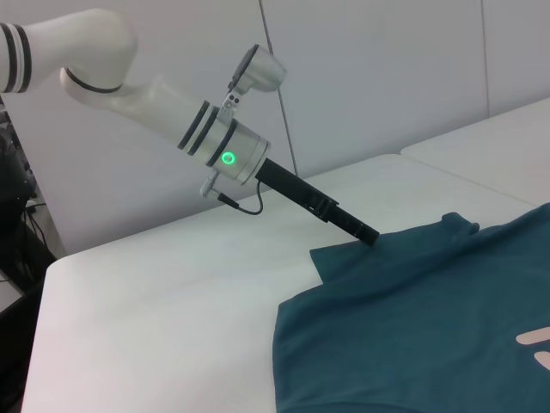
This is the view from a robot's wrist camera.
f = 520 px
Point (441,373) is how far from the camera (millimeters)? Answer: 397 millimeters from the camera.
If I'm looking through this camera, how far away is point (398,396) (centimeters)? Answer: It's 38.5 centimeters away.
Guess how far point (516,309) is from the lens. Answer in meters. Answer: 0.449 meters, roughly.
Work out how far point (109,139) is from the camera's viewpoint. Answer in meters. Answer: Close to 0.785 meters.
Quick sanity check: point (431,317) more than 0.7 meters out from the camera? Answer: nope
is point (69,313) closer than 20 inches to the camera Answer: nope
